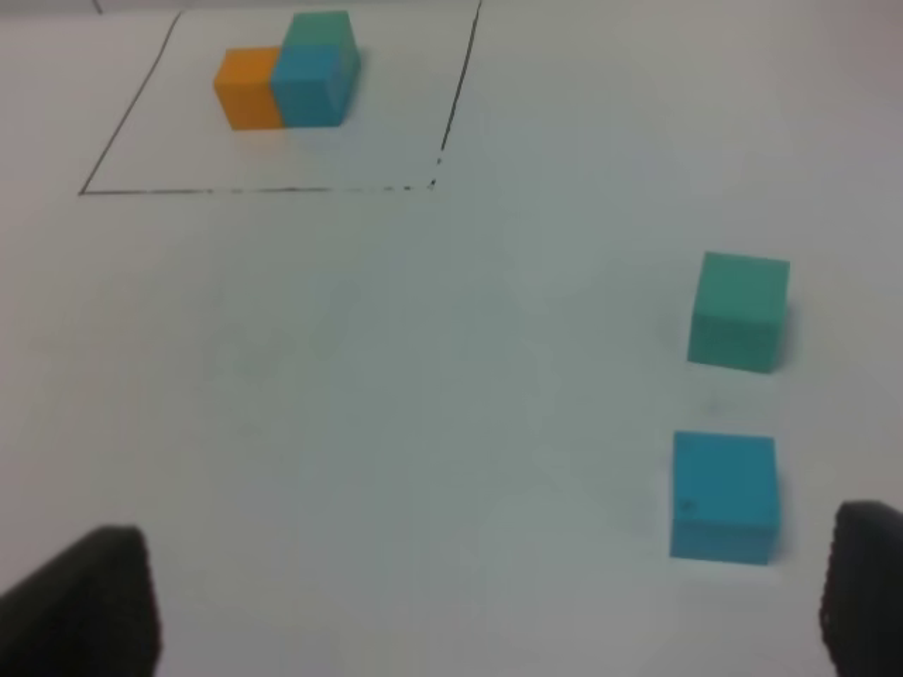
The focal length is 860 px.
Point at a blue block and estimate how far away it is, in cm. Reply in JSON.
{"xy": [725, 504], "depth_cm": 33.4}
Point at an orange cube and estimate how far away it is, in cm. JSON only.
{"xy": [243, 78], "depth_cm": 55.7}
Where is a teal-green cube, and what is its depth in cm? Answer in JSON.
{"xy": [741, 295], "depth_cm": 38.7}
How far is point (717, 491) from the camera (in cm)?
33.7
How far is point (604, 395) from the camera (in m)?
0.41
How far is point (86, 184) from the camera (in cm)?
57.0
